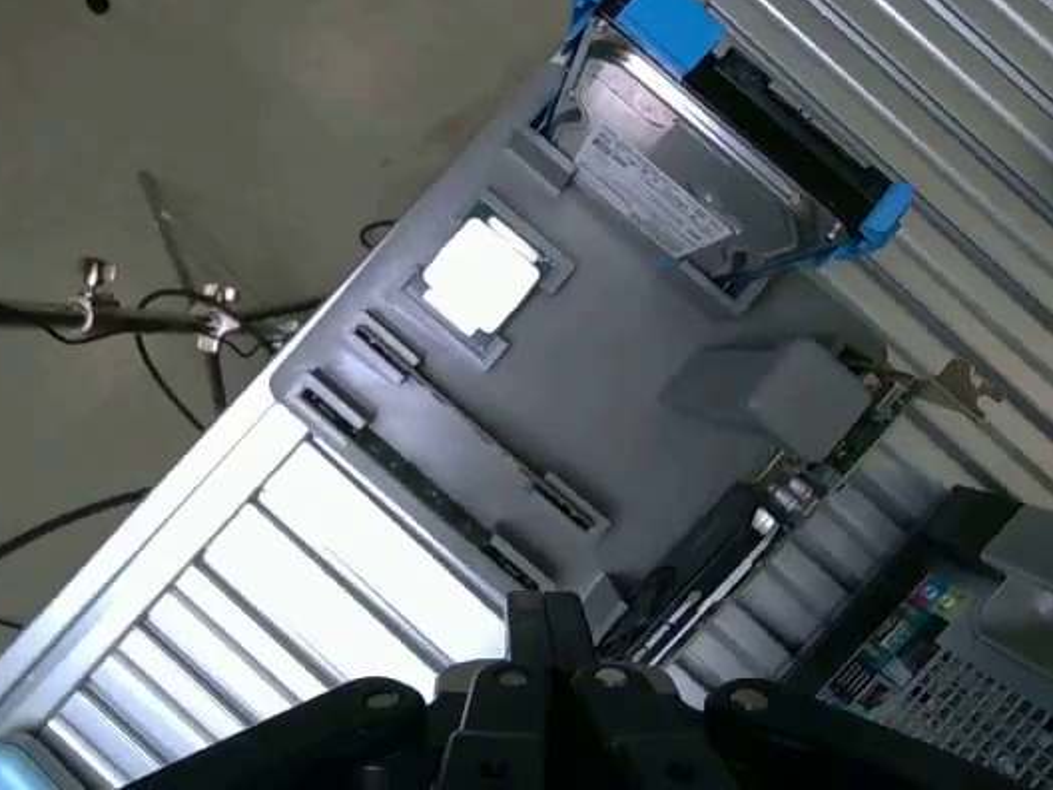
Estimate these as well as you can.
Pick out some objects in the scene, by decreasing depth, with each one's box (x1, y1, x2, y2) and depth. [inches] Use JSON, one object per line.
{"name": "silver hard drive", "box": [550, 20, 850, 283], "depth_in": 10.5}
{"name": "light blue plastic object", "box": [820, 182, 913, 265], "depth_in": 8.4}

